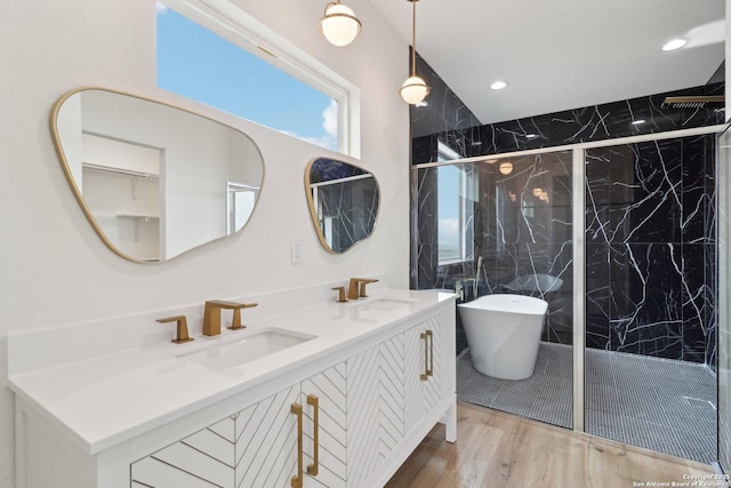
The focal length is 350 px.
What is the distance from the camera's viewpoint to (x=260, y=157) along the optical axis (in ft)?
4.97

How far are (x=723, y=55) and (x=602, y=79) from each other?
79 centimetres

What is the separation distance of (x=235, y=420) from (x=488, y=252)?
2322 millimetres

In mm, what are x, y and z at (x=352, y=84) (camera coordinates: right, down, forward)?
(-78, -949, 2102)

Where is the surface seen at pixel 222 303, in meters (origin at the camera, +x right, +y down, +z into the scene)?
(-0.51, 0.21, 1.25)

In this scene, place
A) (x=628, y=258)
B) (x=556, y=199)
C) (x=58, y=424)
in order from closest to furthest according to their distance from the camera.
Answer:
(x=58, y=424), (x=556, y=199), (x=628, y=258)

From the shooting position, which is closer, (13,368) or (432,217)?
(13,368)

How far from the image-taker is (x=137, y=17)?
3.71 ft

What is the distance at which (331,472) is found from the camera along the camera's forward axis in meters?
1.12

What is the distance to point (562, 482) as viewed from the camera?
1665 millimetres

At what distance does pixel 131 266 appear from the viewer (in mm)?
1099

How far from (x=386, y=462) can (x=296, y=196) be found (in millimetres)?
1214

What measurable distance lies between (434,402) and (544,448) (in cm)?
70

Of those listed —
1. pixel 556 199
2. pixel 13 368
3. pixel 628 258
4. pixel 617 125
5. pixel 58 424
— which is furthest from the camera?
pixel 617 125

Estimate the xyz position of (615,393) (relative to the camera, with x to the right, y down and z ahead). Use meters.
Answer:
(1.76, 1.06, 2.50)

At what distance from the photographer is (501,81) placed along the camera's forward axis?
10.8 feet

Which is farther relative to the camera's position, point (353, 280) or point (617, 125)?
point (617, 125)

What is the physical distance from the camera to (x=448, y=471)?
1.75m

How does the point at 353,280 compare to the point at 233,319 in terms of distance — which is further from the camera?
the point at 353,280

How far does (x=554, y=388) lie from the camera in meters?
2.38

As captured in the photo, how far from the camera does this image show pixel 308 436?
103cm

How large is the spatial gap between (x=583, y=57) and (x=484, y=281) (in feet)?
6.56

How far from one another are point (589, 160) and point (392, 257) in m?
1.45
